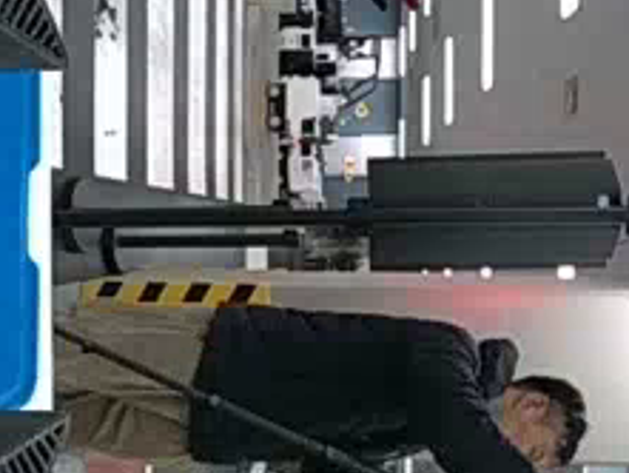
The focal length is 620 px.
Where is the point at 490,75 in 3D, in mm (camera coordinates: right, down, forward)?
(1904, -1746, 6771)

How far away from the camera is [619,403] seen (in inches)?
97.35

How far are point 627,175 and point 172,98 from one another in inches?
108.89

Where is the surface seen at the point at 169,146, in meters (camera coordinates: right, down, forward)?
(-0.918, -0.564, 3.862)

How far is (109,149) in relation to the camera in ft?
9.488

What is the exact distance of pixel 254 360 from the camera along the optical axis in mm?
1410

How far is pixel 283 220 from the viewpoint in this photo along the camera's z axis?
1762mm

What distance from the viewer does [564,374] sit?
2.481 meters

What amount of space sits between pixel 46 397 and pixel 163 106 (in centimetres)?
322.7

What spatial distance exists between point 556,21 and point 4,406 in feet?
16.825

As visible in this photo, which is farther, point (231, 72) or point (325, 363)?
point (231, 72)

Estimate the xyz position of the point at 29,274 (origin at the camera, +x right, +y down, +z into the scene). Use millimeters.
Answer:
(-246, 33, 523)

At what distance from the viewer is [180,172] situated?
4126mm

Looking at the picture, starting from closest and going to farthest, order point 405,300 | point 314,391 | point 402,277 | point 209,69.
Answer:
1. point 314,391
2. point 405,300
3. point 402,277
4. point 209,69

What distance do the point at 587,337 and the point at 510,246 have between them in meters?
0.906

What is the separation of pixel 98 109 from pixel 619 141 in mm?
2945

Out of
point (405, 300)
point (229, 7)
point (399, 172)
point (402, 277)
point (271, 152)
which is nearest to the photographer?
point (399, 172)

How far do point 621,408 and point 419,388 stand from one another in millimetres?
1596

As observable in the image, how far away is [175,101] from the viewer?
3.995 meters

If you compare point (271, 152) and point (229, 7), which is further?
point (271, 152)

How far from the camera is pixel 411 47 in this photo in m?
8.298

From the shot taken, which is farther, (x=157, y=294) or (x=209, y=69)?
(x=209, y=69)

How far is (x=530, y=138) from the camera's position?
5.353 meters
